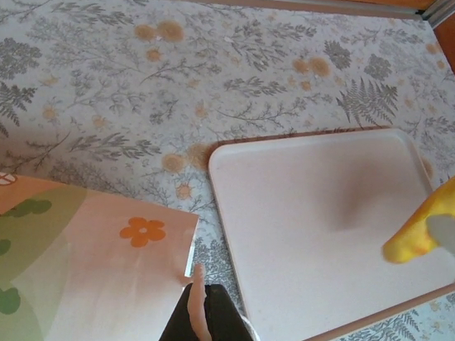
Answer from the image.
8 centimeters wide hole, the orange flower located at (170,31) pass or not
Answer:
yes
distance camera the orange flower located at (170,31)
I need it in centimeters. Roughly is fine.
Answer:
48 centimeters
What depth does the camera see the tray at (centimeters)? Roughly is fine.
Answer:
45 centimeters
